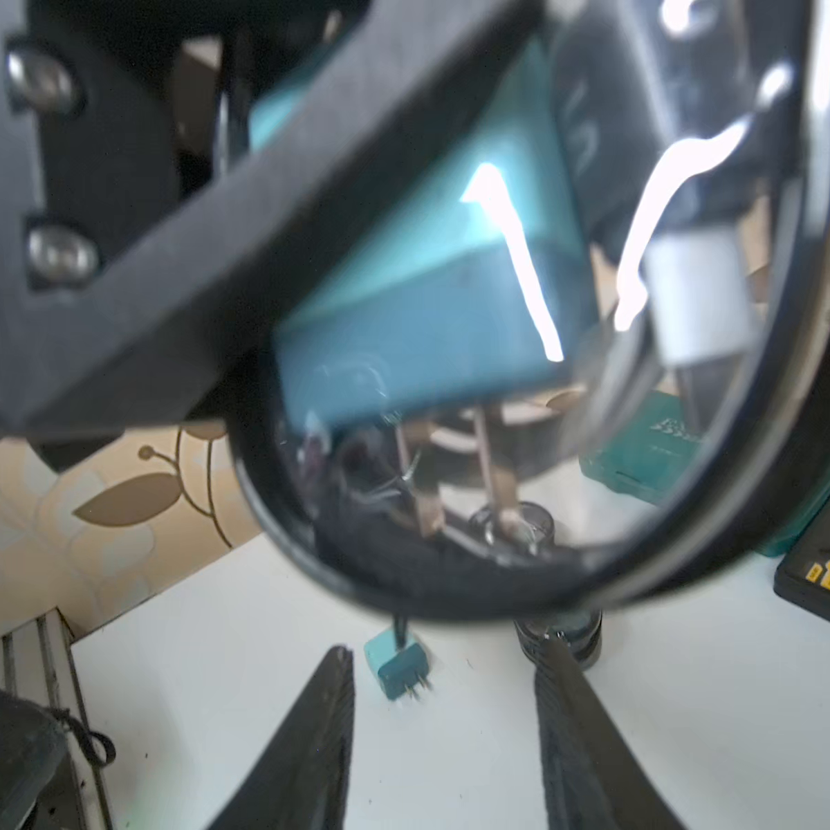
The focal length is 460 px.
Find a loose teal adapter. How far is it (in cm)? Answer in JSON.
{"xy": [400, 665], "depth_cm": 39.2}
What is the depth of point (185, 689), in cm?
43.3
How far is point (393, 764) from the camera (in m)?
0.347
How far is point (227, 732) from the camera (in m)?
0.388
